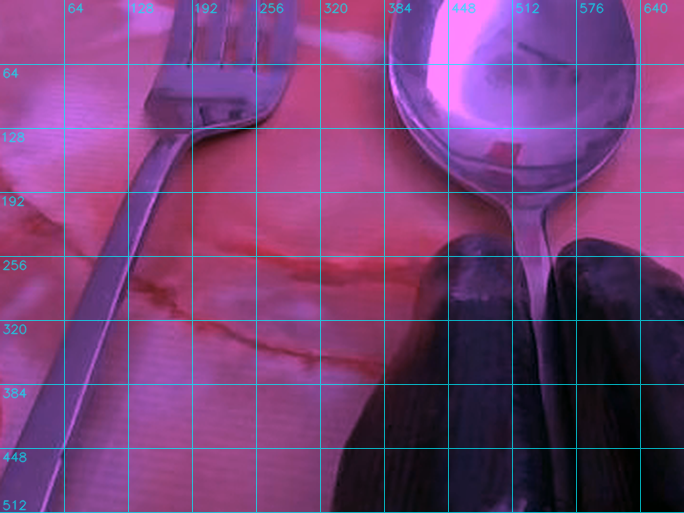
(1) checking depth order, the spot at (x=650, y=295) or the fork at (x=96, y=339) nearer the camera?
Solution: The spot at (x=650, y=295)
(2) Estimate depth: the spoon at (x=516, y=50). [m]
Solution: Approximately 0.119 metres
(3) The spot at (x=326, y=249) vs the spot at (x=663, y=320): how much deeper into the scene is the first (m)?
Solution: Approximately 0.051 metres
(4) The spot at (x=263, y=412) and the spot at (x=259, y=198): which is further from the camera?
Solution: The spot at (x=259, y=198)
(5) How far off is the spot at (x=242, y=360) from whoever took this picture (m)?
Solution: Approximately 0.105 metres
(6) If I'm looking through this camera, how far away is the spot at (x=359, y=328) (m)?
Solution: Approximately 0.110 metres
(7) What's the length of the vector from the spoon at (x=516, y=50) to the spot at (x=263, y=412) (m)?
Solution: Approximately 0.067 metres
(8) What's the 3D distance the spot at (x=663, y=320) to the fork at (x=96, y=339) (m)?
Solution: Approximately 0.073 metres
